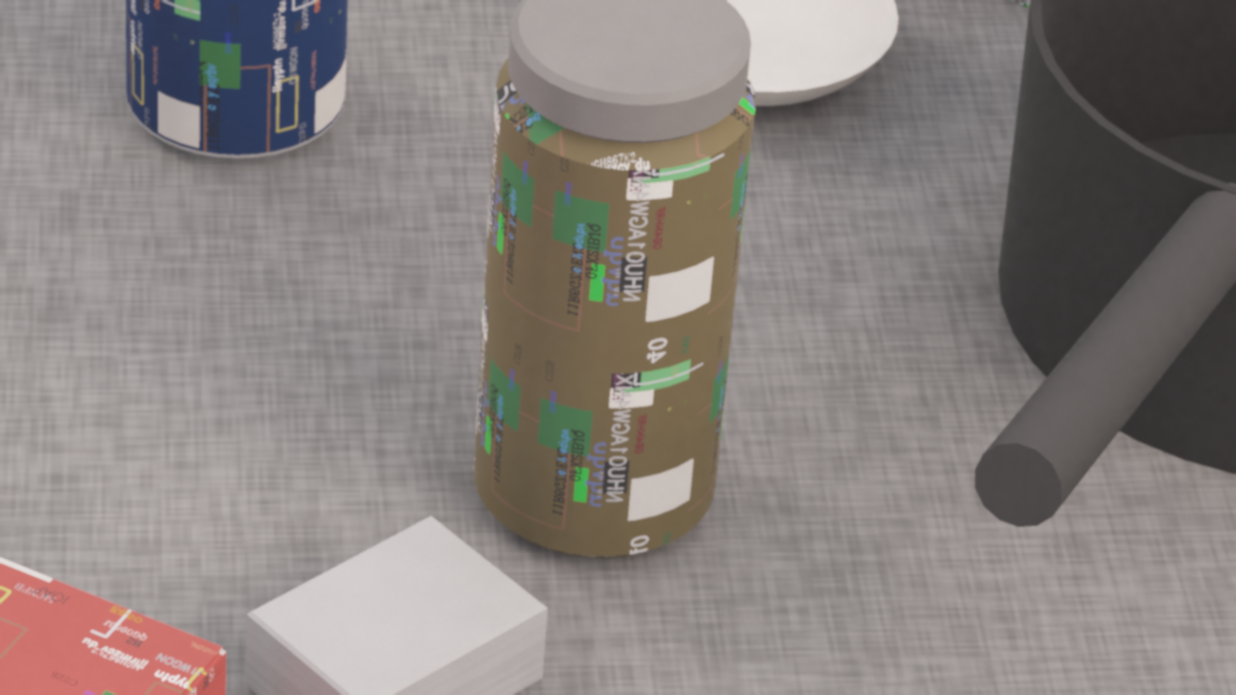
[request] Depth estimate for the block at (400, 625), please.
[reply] Approx. 43.2 inches
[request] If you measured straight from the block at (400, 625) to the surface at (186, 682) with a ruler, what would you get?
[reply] Approx. 2.4 inches
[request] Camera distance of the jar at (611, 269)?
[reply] Approx. 43.1 inches
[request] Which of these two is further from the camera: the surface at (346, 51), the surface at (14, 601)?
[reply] The surface at (346, 51)
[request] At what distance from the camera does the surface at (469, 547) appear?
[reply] Approx. 44.2 inches
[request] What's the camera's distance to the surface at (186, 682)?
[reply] Approx. 42.0 inches
